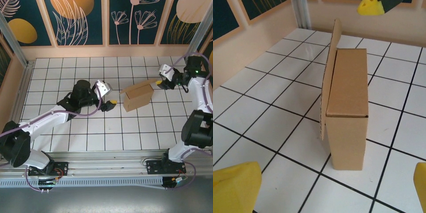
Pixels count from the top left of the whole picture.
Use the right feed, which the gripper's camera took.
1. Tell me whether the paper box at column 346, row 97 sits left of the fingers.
No
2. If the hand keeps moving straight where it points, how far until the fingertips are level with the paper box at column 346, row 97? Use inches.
5.4in
